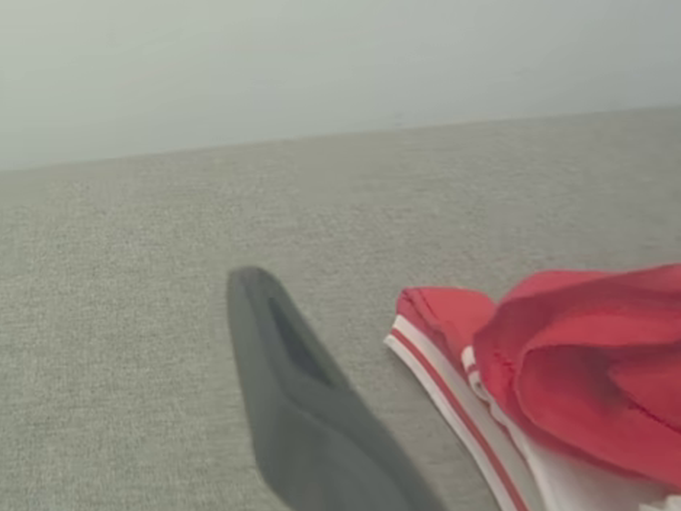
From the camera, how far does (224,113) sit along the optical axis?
0.676 m

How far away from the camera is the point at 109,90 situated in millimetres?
631

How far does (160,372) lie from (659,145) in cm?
35.9

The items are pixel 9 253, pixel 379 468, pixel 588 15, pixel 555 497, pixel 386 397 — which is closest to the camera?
pixel 379 468

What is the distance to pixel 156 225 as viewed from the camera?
0.392m

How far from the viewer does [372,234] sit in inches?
15.36

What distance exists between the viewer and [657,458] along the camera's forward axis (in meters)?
0.217

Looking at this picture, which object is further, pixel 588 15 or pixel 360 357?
pixel 588 15

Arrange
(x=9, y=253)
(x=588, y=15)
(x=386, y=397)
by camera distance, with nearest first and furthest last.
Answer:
(x=386, y=397)
(x=9, y=253)
(x=588, y=15)

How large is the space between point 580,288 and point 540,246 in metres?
0.150

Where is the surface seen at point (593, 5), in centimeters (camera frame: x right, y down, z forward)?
(22.1, -22.8, 73.2)

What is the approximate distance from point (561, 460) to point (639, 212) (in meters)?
0.225

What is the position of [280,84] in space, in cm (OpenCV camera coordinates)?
(-5.4, -16.0, 67.8)

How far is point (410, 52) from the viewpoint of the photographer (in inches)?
27.63

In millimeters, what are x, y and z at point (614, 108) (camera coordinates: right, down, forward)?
(256, -144, 793)

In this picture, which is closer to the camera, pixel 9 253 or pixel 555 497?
pixel 555 497

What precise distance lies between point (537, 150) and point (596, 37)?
306 mm

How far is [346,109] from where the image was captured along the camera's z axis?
712 mm

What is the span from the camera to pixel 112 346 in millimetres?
300

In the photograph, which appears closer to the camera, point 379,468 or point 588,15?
point 379,468

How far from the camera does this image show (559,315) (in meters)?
0.241

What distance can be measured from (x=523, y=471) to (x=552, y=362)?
44 millimetres

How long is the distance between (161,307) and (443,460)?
13.5 centimetres
